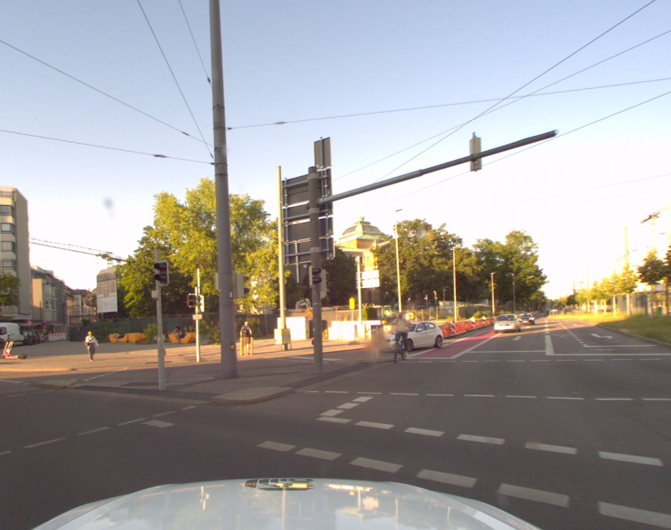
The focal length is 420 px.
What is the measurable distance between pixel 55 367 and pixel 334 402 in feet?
55.1

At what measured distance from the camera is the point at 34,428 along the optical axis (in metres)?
5.76

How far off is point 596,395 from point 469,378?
288cm

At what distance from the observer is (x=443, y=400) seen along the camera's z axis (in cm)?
772

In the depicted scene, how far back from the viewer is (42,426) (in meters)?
5.89

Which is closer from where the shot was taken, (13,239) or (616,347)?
(616,347)

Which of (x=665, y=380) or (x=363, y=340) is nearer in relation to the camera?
(x=665, y=380)

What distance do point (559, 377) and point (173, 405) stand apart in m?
8.63

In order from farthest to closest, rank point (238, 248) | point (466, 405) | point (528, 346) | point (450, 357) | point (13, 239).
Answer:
point (13, 239)
point (238, 248)
point (528, 346)
point (450, 357)
point (466, 405)

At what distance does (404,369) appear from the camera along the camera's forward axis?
12439mm

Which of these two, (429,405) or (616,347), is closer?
(429,405)

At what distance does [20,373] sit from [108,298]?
43.2 m

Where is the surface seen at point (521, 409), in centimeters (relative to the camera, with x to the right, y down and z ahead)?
(291, 230, 693)

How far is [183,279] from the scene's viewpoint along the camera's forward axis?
57477 millimetres

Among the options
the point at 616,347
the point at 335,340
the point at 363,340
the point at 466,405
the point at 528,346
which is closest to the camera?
the point at 466,405

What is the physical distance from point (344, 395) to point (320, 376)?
312 centimetres

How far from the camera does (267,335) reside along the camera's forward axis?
122ft

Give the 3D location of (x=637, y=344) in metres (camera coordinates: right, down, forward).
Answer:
(11.96, 3.26, 18.53)

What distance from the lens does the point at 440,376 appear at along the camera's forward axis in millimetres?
10844

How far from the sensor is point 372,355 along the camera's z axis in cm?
1916

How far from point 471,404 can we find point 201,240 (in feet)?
159

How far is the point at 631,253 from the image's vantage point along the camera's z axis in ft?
158

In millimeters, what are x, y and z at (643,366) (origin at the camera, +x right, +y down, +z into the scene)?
(7713, 2629, 11645)
